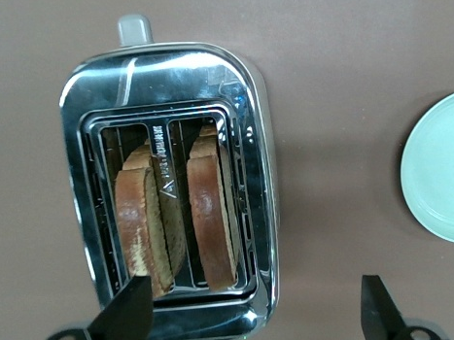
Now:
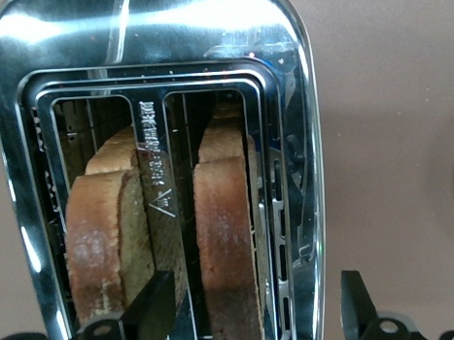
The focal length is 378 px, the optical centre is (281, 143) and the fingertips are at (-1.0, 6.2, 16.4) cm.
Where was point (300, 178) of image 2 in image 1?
[254, 168]
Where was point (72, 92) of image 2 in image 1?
[111, 123]
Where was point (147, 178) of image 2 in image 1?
[158, 174]
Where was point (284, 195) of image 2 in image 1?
[244, 181]
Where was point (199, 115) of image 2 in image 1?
[190, 134]
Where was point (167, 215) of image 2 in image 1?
[171, 197]
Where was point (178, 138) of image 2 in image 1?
[177, 149]
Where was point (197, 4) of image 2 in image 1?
[185, 67]
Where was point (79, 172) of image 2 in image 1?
[116, 171]
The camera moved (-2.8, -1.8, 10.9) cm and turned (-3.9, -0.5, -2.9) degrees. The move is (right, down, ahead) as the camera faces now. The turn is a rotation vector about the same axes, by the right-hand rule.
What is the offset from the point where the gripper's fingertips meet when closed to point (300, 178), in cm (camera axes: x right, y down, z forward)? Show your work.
Match in image 1: (254, 168)
Lens distortion: small
Without the rotation = (254, 168) rotated by (3.9, 0.5, 2.9) degrees = (257, 141)
Parallax in x = 257 - 300 = -43 px
Pixels from centre = 257 - 281 = -24 px
Depth = (focal length · move right - pixels from centre · move ahead) / parallax = (378 · (-2.8) - (-24) · 10.9) / (-43) = (-1058.4 - (-261.6)) / (-43) = -796.8 / (-43) = 18.5 cm
Right of the camera = (x - centre x) · depth / focal length = (300 - 281) · 18.5 / 378 = 0.9 cm
Down from the camera = (y - centre y) · depth / focal length = (178 - 143) · 18.5 / 378 = 1.7 cm
Offset = (right, down, depth) - fingertips = (0.9, 1.7, 18.5) - (-1.0, 6.2, 16.4) = (1.9, -4.5, 2.1) cm
Would closing now pinch that exact spot? no
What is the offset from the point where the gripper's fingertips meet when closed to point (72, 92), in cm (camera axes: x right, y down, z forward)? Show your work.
Match in image 1: (111, 123)
Lens distortion: small
Without the rotation = (111, 123) rotated by (3.9, 0.5, 2.9) degrees = (116, 89)
Parallax in x = 116 - 72 = 44 px
Pixels from centre = 116 - 281 = -165 px
Depth = (focal length · move right - pixels from centre · move ahead) / parallax = (378 · (-2.8) - (-165) · 10.9) / 44 = (-1058.4 - (-1798.5)) / 44 = 740.1 / 44 = 16.8 cm
Right of the camera = (x - centre x) · depth / focal length = (72 - 281) · 16.8 / 378 = -9.3 cm
Down from the camera = (y - centre y) · depth / focal length = (92 - 143) · 16.8 / 378 = -2.3 cm
Offset = (right, down, depth) - fingertips = (-9.3, -2.3, 16.8) - (-1.0, 6.2, 16.4) = (-8.3, -8.5, 0.4) cm
Would closing now pinch that exact spot? no
